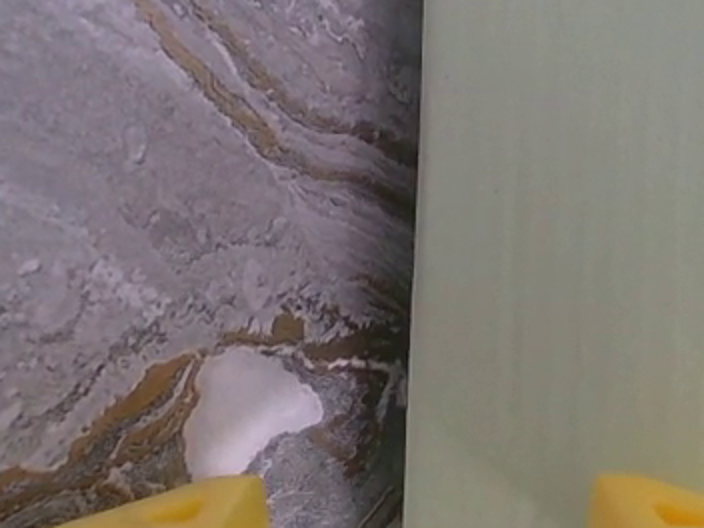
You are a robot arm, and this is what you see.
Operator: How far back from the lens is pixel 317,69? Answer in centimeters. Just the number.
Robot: 10.7
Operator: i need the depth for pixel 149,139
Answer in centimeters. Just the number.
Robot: 9.2
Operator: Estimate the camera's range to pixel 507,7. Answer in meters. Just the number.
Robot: 0.101
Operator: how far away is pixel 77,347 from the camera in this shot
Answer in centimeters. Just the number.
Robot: 8.8
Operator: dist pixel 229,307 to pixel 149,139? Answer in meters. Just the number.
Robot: 0.023
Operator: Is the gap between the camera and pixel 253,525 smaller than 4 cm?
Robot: No.
